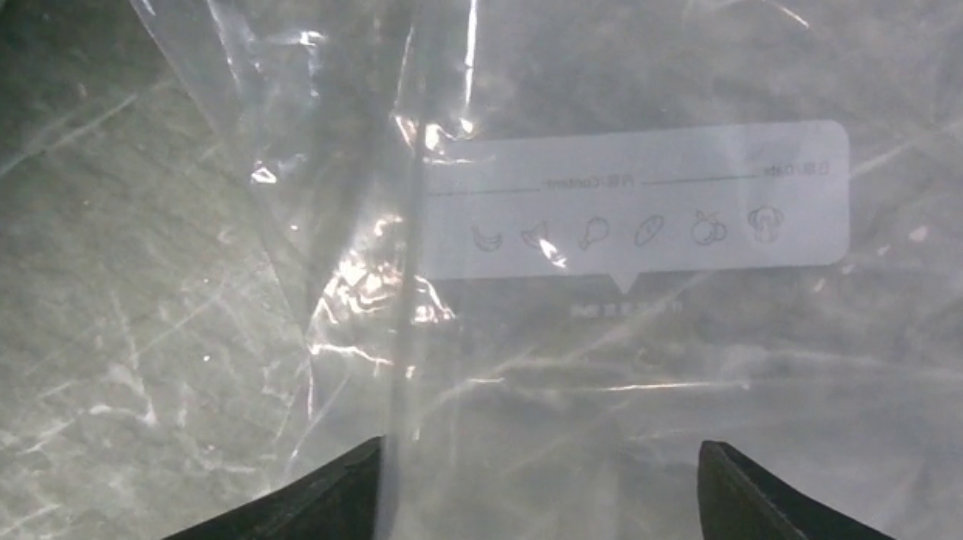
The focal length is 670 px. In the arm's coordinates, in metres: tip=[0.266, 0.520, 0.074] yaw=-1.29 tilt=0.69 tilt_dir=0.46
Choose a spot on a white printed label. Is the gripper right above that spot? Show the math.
White printed label: at (714, 197)
Spot straight below the gripper: (584, 394)
Gap right in the image ~ 0.037 m
Gap up in the image ~ 0.058 m
Image right, in the arm's axes = (cos(yaw), sin(yaw)) = (cos(-1.29), sin(-1.29)) = (0.277, -0.961)
Image up, in the arm's axes = (-sin(yaw), cos(yaw)) = (0.961, 0.277)
Move = gap right * image right + gap up * image up = 0.037 * (0.277, -0.961) + 0.058 * (0.961, 0.277) = (0.066, -0.019) m
Goal = tip + move = (0.266, 0.520) + (0.066, -0.019) = (0.332, 0.501) m
Length of the move = sqrt(0.066**2 + (-0.019)**2) = 0.069 m
Lined up (within 0.02 m)? 0.069 >= 0.02, so no
